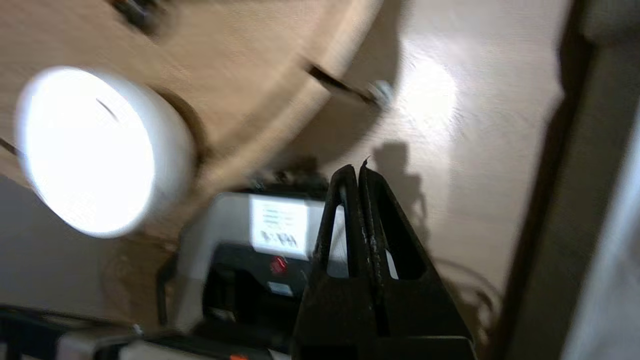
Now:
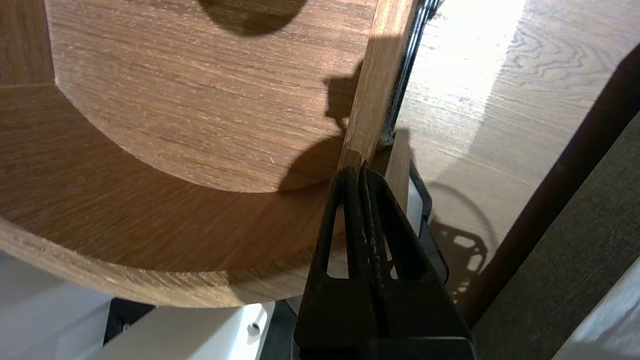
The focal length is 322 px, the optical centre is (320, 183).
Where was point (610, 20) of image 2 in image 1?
[520, 89]
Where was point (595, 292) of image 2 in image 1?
[568, 321]
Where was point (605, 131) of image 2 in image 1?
[553, 172]
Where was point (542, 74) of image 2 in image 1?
[484, 137]
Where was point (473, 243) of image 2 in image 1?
[477, 297]
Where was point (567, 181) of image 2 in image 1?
[538, 220]
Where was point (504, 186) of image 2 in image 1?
[486, 235]
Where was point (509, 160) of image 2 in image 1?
[482, 212]
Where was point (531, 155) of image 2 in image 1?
[499, 204]
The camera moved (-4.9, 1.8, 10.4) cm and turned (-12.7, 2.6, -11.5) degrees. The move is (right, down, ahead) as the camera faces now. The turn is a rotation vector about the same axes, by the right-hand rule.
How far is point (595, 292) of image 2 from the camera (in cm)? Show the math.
Match in image 1: (568, 321)
Lens distortion: small
Corrected for the turn = (568, 321) rotated by (12.7, -2.6, 11.5) degrees = (506, 280)
Shift in x = 506 - 595 = -89 px
Pixels from centre = 506 - 320 = 186 px
Depth = (focal length × move right - pixels from centre × move ahead) / shift = (322 × (-4.9) - 186 × 10.4) / (-89) = (-1577.8 - 1934.4) / (-89) = -3512.2 / (-89) = 39.5 cm
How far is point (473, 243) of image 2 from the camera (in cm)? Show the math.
Match in image 1: (477, 297)
Lens distortion: small
Corrected for the turn = (477, 297) rotated by (12.7, -2.6, 11.5) degrees = (434, 245)
Shift in x = 434 - 473 = -39 px
Pixels from centre = 434 - 320 = 114 px
Depth = (focal length × move right - pixels from centre × move ahead) / shift = (322 × (-4.9) - 114 × 10.4) / (-39) = (-1577.8 - 1185.6) / (-39) = -2763.4 / (-39) = 70.9 cm
